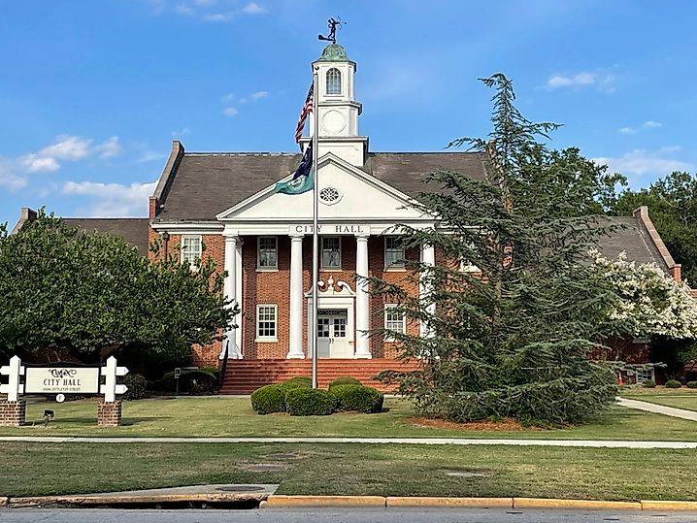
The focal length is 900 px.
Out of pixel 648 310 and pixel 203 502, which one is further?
pixel 648 310

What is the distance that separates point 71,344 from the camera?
32831 millimetres

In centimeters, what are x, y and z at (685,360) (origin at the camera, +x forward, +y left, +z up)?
(4320, -1605, -471)

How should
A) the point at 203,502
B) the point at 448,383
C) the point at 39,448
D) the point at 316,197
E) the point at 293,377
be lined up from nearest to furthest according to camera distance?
the point at 203,502 < the point at 39,448 < the point at 448,383 < the point at 316,197 < the point at 293,377

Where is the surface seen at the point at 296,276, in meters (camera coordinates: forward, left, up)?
(41.55, 2.39, -0.67)

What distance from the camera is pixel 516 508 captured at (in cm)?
1128

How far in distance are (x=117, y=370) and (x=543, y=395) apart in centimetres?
991

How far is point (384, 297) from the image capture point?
43120 millimetres

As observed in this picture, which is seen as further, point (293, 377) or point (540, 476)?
point (293, 377)

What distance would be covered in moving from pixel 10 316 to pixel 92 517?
75.4 ft

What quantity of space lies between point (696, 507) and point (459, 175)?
12670 millimetres

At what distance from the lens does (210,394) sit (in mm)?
36165

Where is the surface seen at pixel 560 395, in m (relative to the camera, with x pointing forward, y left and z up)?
(21.34, -4.99, -3.15)

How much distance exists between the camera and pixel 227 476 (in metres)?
13.0

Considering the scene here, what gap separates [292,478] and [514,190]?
1246 cm

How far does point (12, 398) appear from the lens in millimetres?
21678

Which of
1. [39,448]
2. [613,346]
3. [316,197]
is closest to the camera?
[39,448]

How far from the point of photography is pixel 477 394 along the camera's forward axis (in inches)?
833

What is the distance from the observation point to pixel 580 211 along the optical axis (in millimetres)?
23409

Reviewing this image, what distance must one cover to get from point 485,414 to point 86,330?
15819mm

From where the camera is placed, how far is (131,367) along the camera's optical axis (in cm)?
3963

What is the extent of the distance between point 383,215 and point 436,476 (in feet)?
93.4

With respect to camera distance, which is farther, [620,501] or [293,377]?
[293,377]
